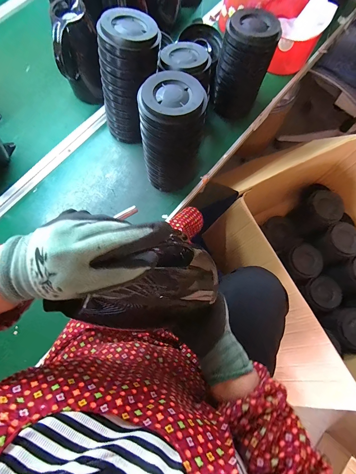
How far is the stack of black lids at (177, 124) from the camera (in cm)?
51.8
